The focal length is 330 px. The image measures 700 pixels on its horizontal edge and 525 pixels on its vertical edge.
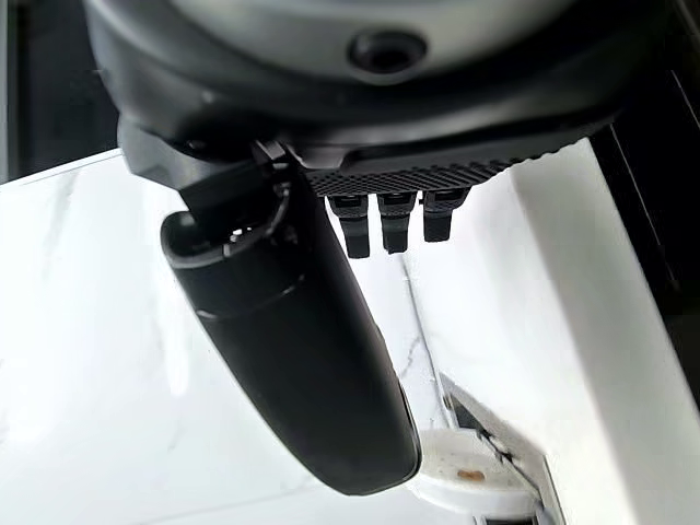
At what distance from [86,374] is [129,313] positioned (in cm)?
16.7

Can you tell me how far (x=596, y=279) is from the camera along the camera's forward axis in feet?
0.524

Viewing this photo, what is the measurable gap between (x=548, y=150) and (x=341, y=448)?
81 mm

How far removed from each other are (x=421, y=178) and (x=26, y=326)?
42.26 inches

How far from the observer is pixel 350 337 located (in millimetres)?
72

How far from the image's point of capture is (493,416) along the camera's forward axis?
0.310 metres

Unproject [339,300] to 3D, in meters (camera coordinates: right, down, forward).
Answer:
(-0.002, 0.006, 0.070)

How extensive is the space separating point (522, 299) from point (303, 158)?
0.564 ft

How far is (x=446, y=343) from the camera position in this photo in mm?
464

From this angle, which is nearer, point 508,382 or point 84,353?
point 508,382

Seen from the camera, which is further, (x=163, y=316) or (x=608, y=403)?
(x=163, y=316)

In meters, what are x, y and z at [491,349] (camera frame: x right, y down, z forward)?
(0.112, 0.060, 0.265)

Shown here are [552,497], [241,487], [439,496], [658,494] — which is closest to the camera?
[658,494]

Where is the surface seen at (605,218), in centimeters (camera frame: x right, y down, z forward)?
(12.5, -2.7, 16.4)

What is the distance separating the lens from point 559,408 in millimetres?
172

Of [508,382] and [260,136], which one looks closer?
[260,136]

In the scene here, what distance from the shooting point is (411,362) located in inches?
27.02

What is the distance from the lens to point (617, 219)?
0.164 meters

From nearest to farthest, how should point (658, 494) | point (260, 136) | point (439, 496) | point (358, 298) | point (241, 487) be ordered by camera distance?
point (260, 136) < point (358, 298) < point (658, 494) < point (439, 496) < point (241, 487)

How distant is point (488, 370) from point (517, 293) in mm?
120

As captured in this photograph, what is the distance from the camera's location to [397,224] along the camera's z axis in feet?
0.523

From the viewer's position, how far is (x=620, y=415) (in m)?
0.151

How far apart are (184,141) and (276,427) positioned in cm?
6.3
